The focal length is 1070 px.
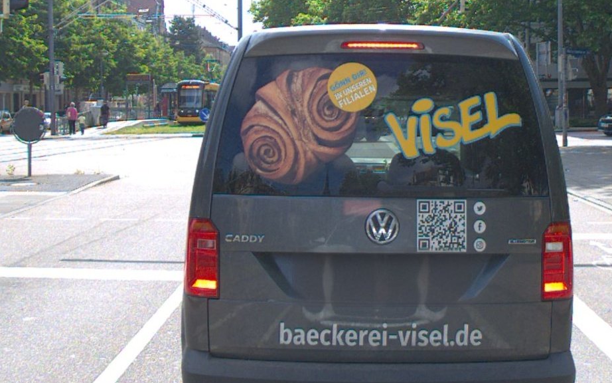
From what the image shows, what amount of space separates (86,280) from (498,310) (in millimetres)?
5728

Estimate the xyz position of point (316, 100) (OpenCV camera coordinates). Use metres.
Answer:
(0.04, -0.35, 4.29)

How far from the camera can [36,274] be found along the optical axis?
959cm

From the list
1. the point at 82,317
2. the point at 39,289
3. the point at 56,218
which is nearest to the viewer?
the point at 82,317

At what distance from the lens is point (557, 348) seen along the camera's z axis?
423 centimetres

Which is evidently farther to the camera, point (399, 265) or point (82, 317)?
point (82, 317)

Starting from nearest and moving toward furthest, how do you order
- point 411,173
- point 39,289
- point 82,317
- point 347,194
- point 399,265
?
point 347,194 → point 399,265 → point 411,173 → point 82,317 → point 39,289

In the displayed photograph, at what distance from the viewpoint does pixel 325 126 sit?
4245 mm

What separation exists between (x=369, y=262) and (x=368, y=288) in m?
0.10

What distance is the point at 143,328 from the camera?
7421mm

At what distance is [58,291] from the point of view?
887 cm

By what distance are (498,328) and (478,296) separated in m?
0.14

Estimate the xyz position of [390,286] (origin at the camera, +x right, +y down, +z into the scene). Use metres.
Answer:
(0.34, 0.36, 4.31)

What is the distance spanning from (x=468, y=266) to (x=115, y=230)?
8.93m

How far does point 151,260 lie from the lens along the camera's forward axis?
34.2 feet

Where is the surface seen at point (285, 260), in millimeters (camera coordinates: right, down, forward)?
(-81, 259, 4284)

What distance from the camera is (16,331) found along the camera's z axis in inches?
289

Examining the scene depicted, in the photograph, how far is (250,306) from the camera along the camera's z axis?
14.1 ft

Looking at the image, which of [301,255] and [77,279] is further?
[77,279]

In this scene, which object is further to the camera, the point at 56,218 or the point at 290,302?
the point at 56,218

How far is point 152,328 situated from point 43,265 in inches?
118

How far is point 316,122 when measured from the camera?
4.25 m

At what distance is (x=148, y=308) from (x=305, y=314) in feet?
13.8
